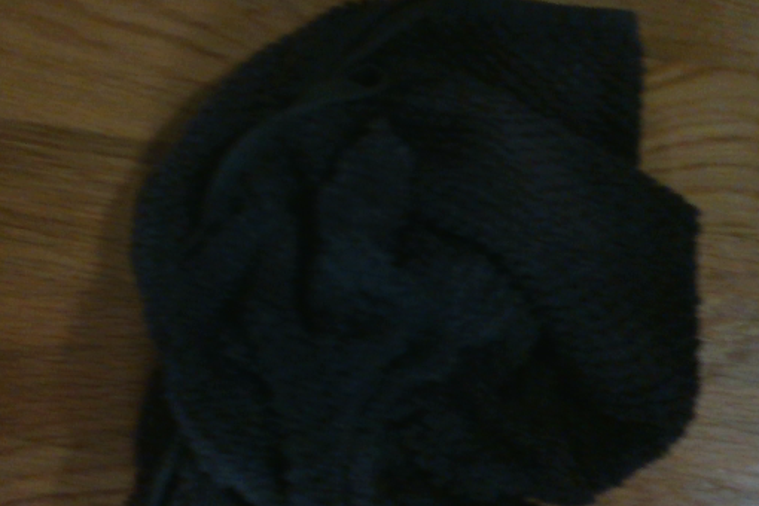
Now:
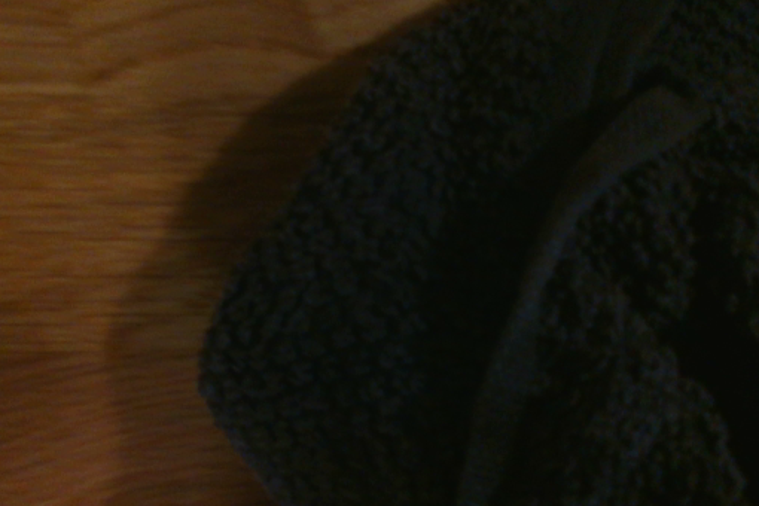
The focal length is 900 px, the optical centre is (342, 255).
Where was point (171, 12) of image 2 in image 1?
[697, 168]
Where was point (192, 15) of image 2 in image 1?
[711, 172]
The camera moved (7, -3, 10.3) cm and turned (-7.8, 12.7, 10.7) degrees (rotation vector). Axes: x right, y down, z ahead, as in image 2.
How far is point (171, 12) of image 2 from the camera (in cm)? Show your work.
Match in image 1: (697, 168)
Lens distortion: small
Without the rotation = (697, 168) rotated by (7.8, -12.7, -10.7) degrees = (456, 6)
Parallax in x = 456 - 171 = 285 px
Pixels from centre = 456 - 342 = 114 px
Depth = (focal length * move right - pixels from centre * move ahead) / parallax = (900 * 7 - 114 * 10.3) / 285 = (6300 - 1174.2) / 285 = 5125.8 / 285 = 18.0 cm
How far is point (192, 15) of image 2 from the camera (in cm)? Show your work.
Match in image 1: (711, 172)
Lens distortion: small
Without the rotation = (711, 172) rotated by (7.8, -12.7, -10.7) degrees = (470, 8)
Parallax in x = 470 - 192 = 278 px
Pixels from centre = 470 - 342 = 128 px
Depth = (focal length * move right - pixels from centre * move ahead) / parallax = (900 * 7 - 128 * 10.3) / 278 = (6300 - 1318.4) / 278 = 4981.6 / 278 = 17.9 cm
